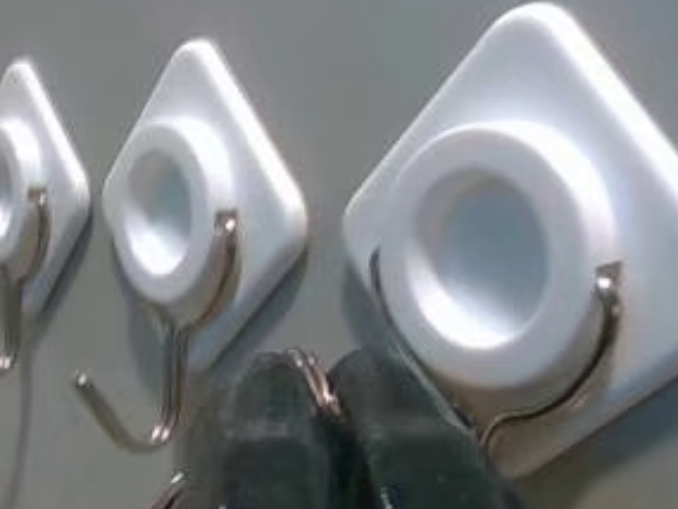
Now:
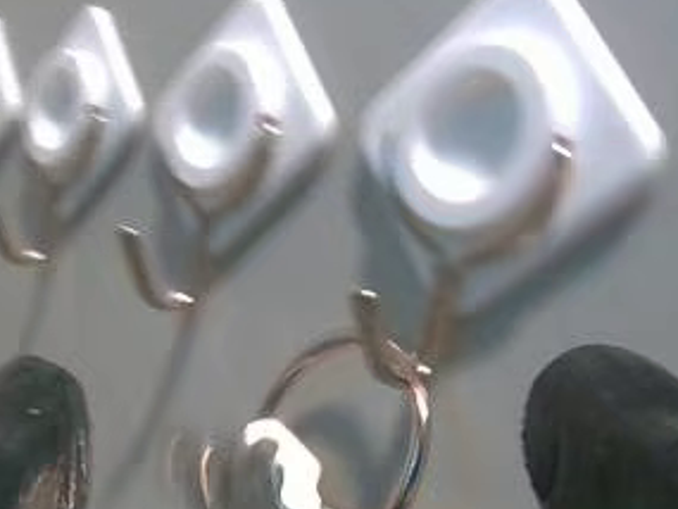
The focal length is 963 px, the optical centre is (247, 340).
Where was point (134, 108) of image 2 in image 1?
[80, 187]
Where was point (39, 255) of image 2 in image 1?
[8, 362]
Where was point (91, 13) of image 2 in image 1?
[19, 73]
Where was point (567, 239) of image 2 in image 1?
[631, 399]
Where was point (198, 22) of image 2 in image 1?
[134, 80]
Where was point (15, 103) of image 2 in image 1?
out of view
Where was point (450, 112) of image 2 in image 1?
[449, 220]
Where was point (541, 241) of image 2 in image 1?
[595, 401]
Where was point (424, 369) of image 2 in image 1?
out of view
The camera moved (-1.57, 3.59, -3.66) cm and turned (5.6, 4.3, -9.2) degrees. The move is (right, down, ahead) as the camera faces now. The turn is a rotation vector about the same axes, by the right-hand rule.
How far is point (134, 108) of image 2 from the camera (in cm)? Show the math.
Match in image 1: (80, 187)
Lens distortion: small
Without the rotation = (80, 187) rotated by (-5.6, -4.3, 9.2) degrees = (27, 250)
Parallax in y = 250 - 108 = 142 px
Pixels from centre = 250 - 340 = -90 px
Depth = (focal length × move down - pixels from centre × move ahead) / parallax = (963 × 3.59 - (-90) × (-3.66)) / 142 = (3457.17 - 329.4) / 142 = 3127.77 / 142 = 22.0 cm
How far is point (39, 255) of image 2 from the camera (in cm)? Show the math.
Match in image 1: (8, 362)
Lens distortion: small
Without the rotation = (8, 362) rotated by (-5.6, -4.3, 9.2) degrees = (-80, 412)
Parallax in y = 412 - 255 = 157 px
Pixels from centre = 412 - 340 = 72 px
Depth = (focal length × move down - pixels from centre × move ahead) / parallax = (963 × 3.59 - 72 × (-3.66)) / 157 = (3457.17 - (-263.52)) / 157 = 3720.69 / 157 = 23.7 cm
